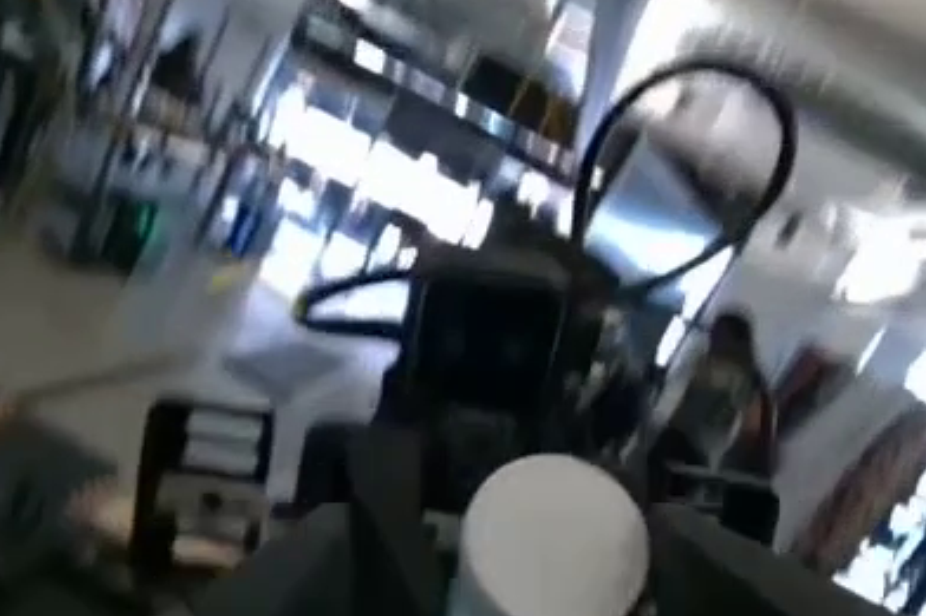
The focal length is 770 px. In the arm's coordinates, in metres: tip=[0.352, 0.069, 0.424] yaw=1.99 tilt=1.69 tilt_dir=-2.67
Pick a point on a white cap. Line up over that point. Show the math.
White cap: at (553, 548)
Where the gripper would land: (497, 539)
Error right in the picture ≈ 0.007 m
Error up in the picture ≈ -0.002 m
Picture right, in the arm's axes = (cos(yaw), sin(yaw)) = (cos(1.99), sin(1.99)) = (-0.407, 0.913)
Picture up, in the arm's axes = (-sin(yaw), cos(yaw)) = (-0.913, -0.407)
Move = error right × picture right + error up × picture up = 0.007 × (-0.407, 0.913) + (-0.002) × (-0.913, -0.407) = (-0.001, 0.007) m
Goal = tip + move = (0.352, 0.069) + (-0.001, 0.007) = (0.351, 0.076) m
Distance to move = √((-0.001)² + 0.007²) = 0.007 m
Lined up before the move (within 0.02 m)? 0.007 < 0.02, so yes
